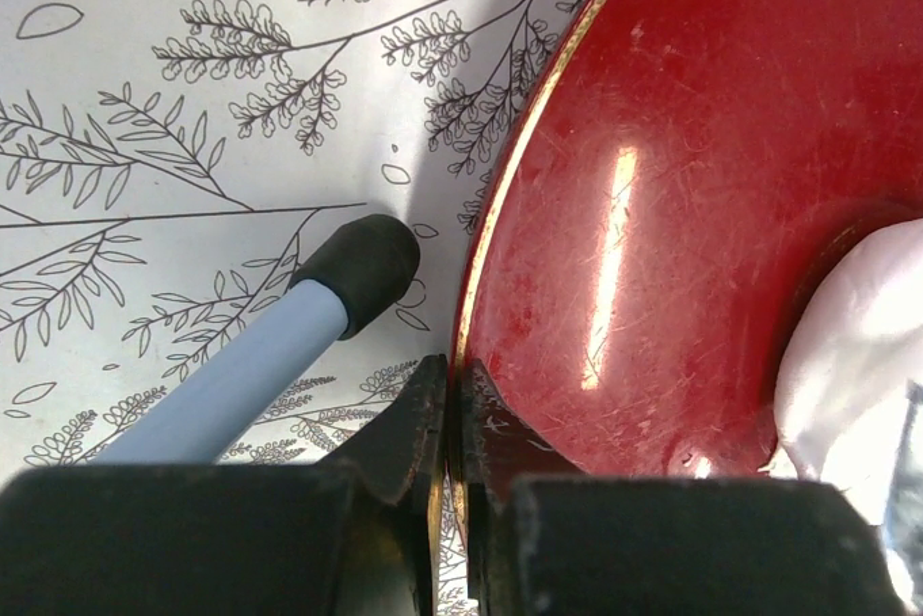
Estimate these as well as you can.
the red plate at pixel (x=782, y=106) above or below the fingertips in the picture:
Above
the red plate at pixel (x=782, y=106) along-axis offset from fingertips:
5cm
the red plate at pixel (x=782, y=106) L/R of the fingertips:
Right
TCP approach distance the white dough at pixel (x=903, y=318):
2cm
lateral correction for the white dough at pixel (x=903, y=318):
Right
